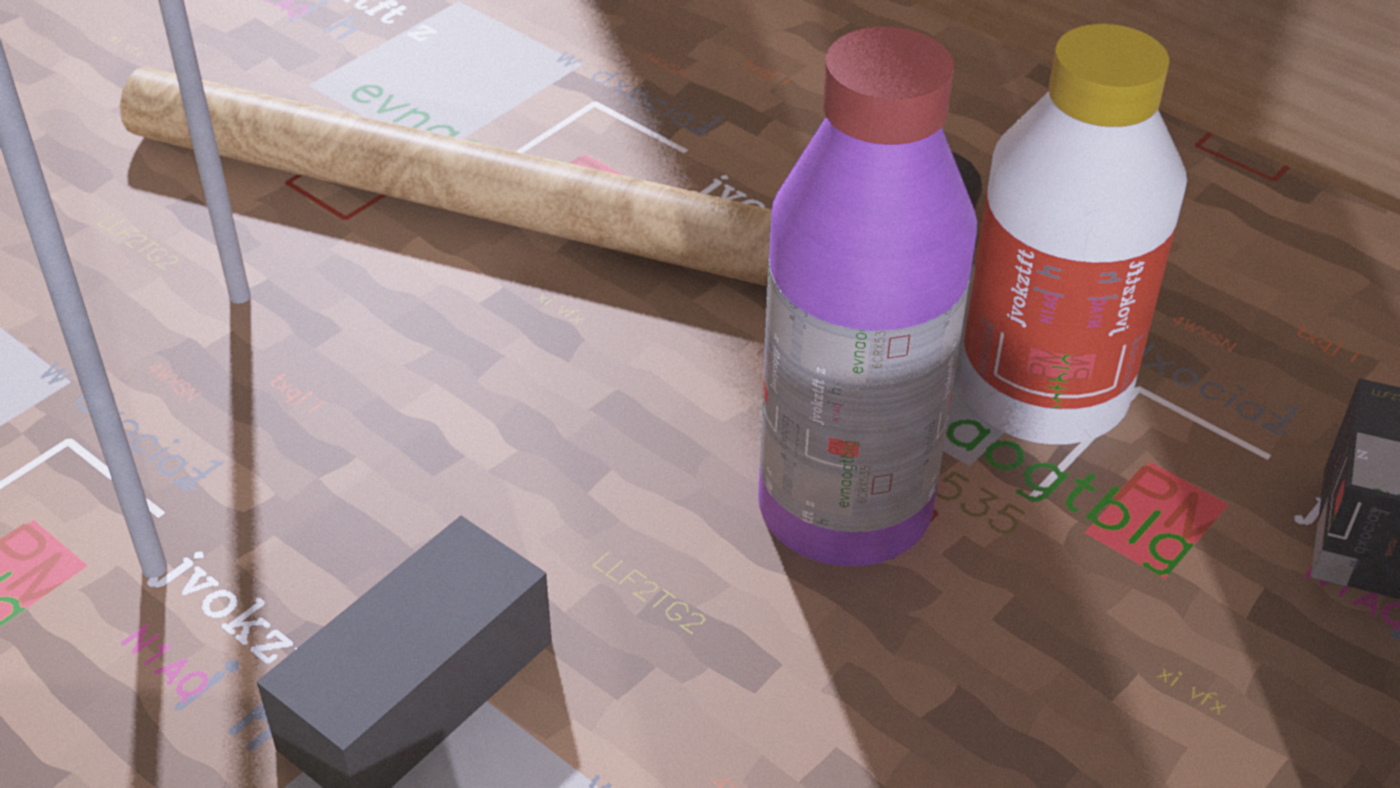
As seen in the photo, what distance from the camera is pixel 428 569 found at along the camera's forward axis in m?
0.459

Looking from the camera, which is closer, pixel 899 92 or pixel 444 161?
pixel 899 92

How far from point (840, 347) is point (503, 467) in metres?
0.131

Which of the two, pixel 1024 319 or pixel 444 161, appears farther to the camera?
pixel 444 161

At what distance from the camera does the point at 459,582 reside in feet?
1.495

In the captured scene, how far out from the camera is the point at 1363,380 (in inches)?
19.65

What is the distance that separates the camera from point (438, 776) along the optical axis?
0.448 metres

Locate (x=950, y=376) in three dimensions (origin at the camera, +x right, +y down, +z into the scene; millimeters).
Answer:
(67, -5, 466)

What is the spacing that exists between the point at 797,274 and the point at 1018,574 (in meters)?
0.122

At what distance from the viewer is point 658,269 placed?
0.592 meters

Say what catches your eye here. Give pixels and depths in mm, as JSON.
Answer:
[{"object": "bottle", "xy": [865, 307], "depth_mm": 430}]

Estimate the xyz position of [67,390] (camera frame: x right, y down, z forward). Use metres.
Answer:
(-0.198, -0.001, 0.547)

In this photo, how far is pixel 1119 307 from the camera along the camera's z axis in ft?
1.633

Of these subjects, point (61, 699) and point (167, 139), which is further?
point (167, 139)

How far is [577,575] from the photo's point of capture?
49.6 centimetres

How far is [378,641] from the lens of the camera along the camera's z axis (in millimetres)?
442

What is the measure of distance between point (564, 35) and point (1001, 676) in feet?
1.111

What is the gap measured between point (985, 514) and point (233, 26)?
372 millimetres
